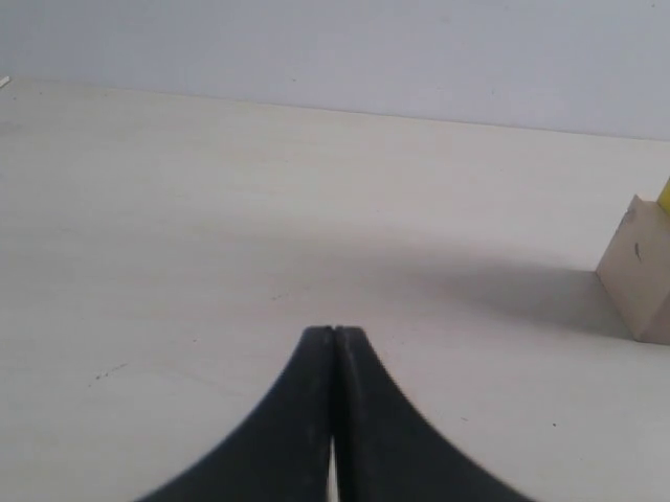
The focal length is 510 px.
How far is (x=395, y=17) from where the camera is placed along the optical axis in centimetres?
60.9

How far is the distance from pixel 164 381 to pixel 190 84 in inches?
17.54

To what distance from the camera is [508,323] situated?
0.38m

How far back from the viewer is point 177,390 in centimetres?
31.0

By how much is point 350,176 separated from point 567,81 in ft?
1.07

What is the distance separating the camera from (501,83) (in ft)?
2.15

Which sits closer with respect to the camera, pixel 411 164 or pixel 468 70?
pixel 411 164

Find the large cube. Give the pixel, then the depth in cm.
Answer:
[639, 274], 38.7 cm

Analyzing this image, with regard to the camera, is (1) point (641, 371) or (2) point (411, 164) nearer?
(1) point (641, 371)

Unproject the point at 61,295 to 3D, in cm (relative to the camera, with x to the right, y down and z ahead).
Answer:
(-18.9, 4.7, 36.3)

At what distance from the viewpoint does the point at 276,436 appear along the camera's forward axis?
7.3 centimetres

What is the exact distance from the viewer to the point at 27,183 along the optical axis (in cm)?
46.9

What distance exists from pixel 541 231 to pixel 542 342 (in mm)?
147

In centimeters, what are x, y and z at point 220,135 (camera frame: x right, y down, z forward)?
(-12.7, -10.5, 58.4)

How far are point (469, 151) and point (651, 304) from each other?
29.2cm

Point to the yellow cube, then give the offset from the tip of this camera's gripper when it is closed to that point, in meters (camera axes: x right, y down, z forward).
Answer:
(664, 196), offset (0.243, -0.055, 0.264)

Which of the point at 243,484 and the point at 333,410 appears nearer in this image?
the point at 243,484

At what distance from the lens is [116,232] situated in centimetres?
42.4

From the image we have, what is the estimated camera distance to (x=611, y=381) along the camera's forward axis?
35.0 centimetres
